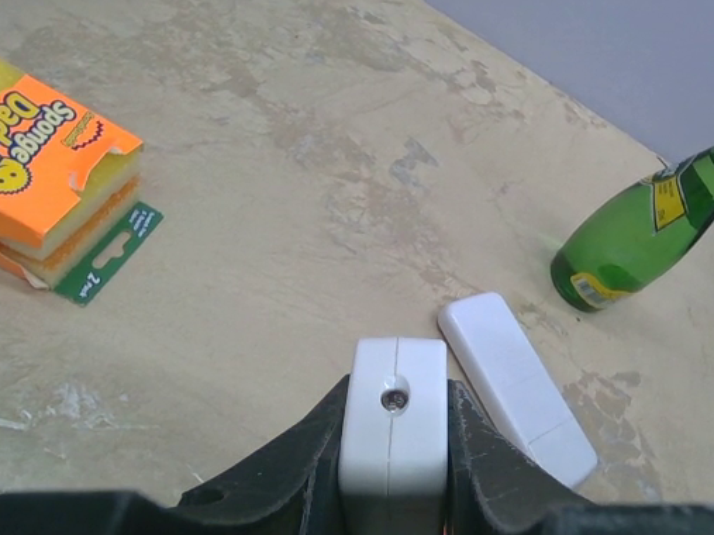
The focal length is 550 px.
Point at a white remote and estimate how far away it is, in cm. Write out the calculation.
Location: (521, 400)
Opposite edges: (462, 299), (574, 487)
Size in pixels = sqrt((574 - 462)**2 + (487 - 299)**2) = 219 px
Physical size ~ 13.2 cm
Depth = focal length * physical size / size in pixels = 550 * 13.2 / 219 = 33.2 cm
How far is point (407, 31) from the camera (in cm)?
53.5
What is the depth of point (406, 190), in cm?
41.0
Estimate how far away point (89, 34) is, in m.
0.34
